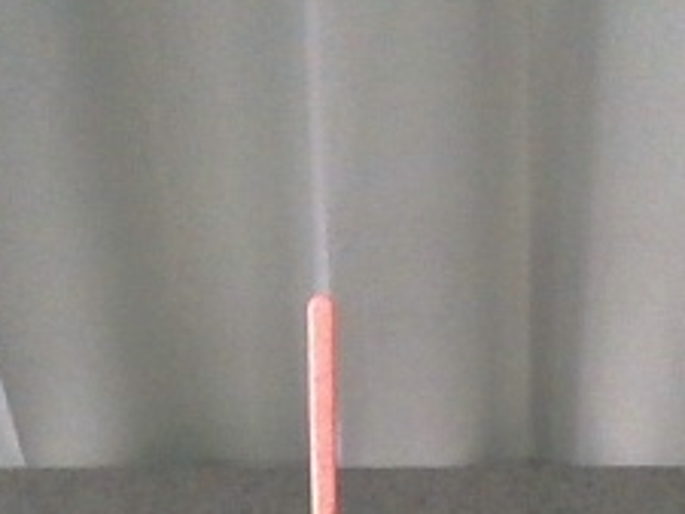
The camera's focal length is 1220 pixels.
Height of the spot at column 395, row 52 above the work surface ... 22.5 cm
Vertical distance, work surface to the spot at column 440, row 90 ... 20.6 cm
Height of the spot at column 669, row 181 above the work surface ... 16.1 cm
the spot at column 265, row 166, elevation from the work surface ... 16.1 cm
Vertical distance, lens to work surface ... 35.0 cm
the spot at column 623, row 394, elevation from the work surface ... 4.0 cm
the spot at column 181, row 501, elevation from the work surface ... 0.0 cm
